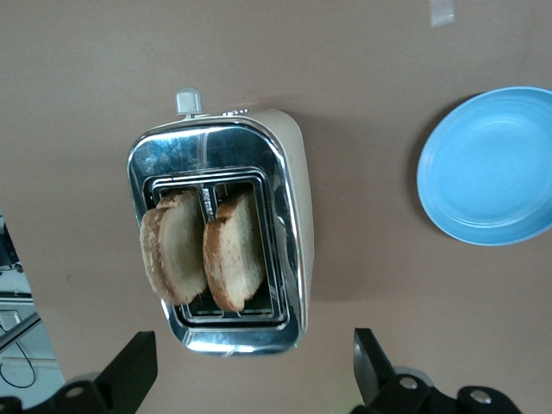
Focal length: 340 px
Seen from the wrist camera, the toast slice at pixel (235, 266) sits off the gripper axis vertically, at 0.2 inches up.
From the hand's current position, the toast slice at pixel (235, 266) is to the left.
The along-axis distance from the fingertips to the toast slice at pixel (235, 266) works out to 4.5 inches.
